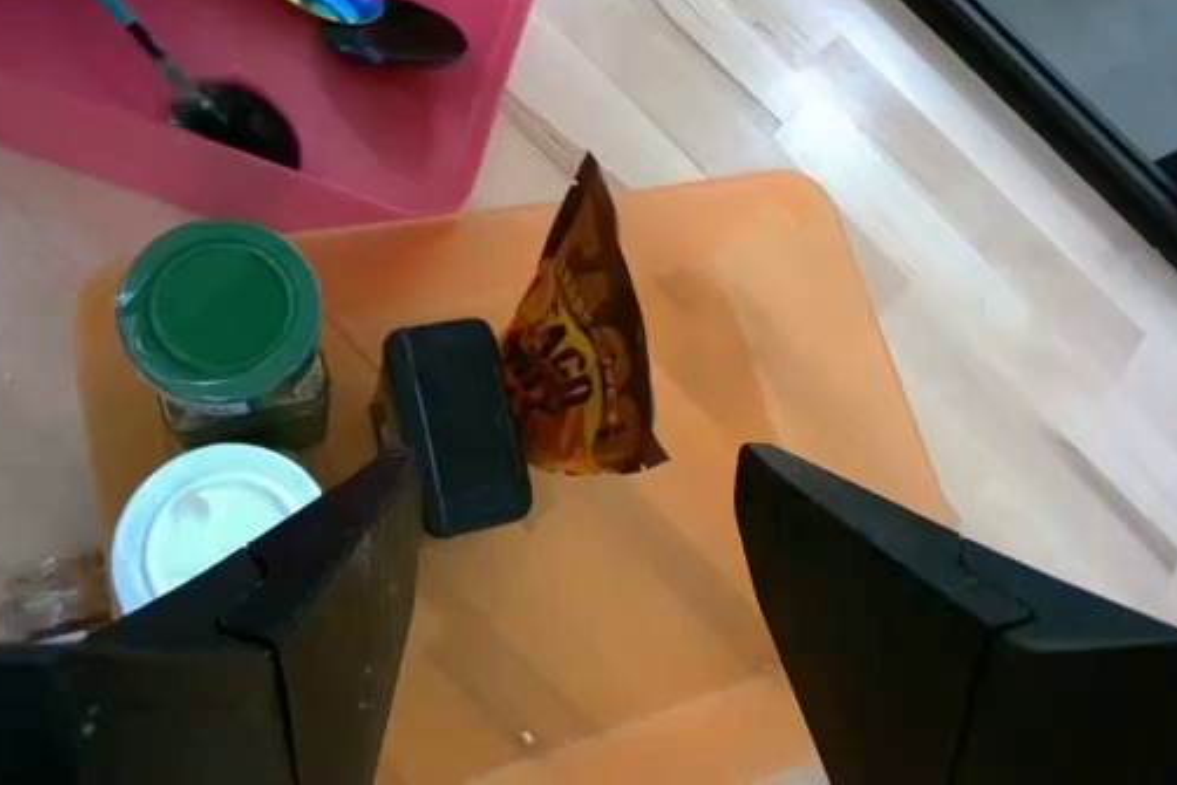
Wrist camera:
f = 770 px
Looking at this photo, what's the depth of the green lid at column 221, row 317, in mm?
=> 174 millimeters
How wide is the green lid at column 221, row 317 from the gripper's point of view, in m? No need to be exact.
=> 0.04 meters
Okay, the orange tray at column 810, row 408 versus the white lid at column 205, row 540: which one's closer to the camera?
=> The white lid
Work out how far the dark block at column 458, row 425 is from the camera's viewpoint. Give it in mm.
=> 205 millimeters
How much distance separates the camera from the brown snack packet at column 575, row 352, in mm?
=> 217 millimeters
